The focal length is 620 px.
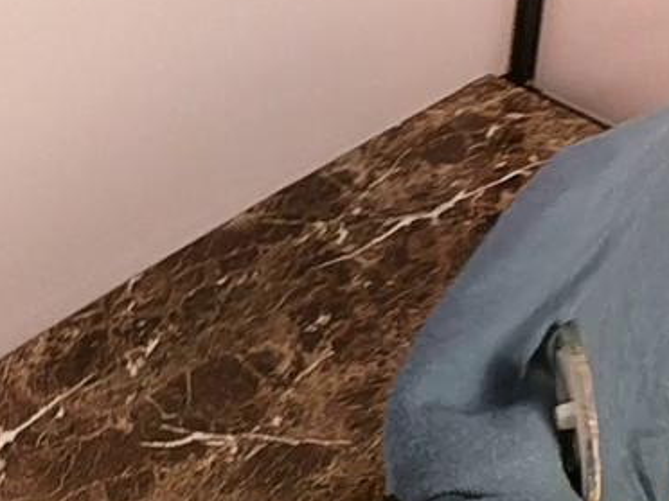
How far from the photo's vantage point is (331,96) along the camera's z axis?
0.664 metres

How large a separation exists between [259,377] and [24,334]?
245mm

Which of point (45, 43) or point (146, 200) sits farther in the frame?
point (146, 200)

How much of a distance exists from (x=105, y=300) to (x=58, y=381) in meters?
0.099

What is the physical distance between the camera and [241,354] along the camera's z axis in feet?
1.743

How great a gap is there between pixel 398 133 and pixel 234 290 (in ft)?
0.972

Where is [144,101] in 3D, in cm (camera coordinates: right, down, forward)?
(-17.0, -13.0, 52.2)

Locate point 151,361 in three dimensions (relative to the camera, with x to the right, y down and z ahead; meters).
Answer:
(-0.163, 0.100, 0.531)

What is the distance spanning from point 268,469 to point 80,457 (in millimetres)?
160

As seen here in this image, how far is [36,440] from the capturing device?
0.477 metres

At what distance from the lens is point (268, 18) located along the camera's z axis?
0.560 metres

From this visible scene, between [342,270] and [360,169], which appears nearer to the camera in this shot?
[342,270]

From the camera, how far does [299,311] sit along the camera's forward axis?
22.07 inches

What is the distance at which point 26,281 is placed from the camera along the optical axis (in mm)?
527

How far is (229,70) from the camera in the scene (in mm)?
564

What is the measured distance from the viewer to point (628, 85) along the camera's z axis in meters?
0.741

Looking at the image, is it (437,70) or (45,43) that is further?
(437,70)
